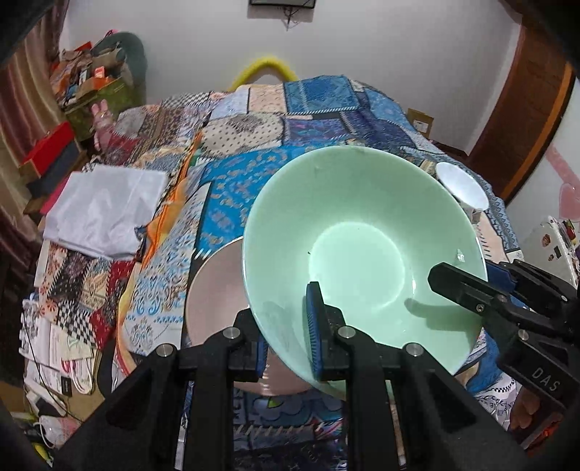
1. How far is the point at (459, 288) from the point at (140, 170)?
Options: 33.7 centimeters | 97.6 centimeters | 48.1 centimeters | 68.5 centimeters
68.5 centimeters
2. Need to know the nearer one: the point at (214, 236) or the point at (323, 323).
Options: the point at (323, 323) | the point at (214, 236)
the point at (323, 323)
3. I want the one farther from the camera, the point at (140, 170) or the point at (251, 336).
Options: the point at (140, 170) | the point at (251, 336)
the point at (140, 170)
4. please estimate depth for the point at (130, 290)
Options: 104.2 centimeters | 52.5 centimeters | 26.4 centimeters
26.4 centimeters
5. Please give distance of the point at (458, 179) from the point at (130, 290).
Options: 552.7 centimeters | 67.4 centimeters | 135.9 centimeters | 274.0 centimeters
67.4 centimeters
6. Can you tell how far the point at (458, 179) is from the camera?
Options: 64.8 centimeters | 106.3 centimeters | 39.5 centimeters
39.5 centimeters
